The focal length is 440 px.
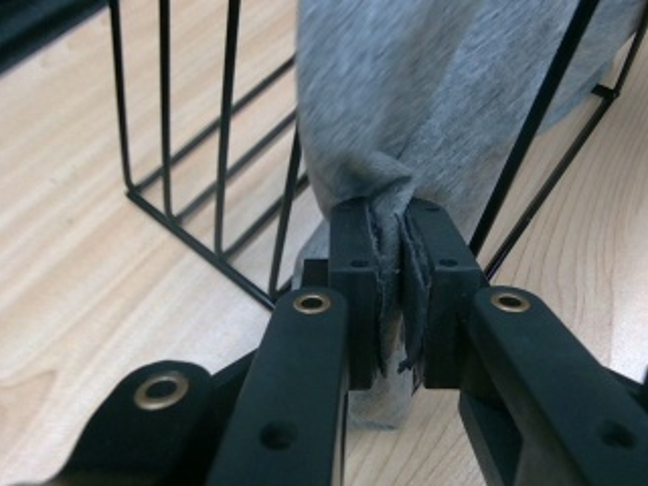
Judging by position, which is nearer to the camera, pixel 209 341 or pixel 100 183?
pixel 209 341

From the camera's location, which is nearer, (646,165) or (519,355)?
(519,355)

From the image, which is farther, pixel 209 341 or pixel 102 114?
pixel 102 114

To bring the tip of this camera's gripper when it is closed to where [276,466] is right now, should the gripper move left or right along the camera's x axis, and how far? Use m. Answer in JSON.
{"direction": "left", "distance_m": 0.022}

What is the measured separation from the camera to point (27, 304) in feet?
0.64

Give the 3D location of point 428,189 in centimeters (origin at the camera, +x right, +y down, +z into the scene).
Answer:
(2.9, -1.5, 12.1)

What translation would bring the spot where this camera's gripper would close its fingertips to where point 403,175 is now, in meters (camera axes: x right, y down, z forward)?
(0.004, -0.020, 0.005)

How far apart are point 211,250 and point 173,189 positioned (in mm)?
43

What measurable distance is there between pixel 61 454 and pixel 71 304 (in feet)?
0.20

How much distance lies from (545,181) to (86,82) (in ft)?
0.86

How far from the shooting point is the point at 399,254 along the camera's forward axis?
10.2 centimetres

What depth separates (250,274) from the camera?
7.49 inches

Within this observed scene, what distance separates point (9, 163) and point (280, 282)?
0.17m

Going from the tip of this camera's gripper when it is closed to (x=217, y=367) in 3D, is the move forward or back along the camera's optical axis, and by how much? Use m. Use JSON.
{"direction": "forward", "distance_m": 0.060}

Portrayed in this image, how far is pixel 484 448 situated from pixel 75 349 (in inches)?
6.59

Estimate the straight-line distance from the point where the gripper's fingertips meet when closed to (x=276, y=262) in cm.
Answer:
7.9

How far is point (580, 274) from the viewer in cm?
17.3

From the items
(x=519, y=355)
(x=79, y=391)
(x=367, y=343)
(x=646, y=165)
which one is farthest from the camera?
(x=646, y=165)

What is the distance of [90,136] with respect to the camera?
24.4 centimetres

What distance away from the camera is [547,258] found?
0.18m

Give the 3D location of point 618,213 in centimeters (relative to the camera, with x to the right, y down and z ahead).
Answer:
(13.0, -1.3, 18.5)

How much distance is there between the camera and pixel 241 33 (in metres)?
0.28

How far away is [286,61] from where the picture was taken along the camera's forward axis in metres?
0.26

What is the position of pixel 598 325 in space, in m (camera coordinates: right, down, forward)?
(0.105, 0.032, 0.161)

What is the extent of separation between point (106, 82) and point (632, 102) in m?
0.29

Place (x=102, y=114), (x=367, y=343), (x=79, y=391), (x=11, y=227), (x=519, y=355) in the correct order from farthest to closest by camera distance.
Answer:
(x=102, y=114) → (x=11, y=227) → (x=79, y=391) → (x=367, y=343) → (x=519, y=355)

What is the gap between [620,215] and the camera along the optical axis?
18.4cm
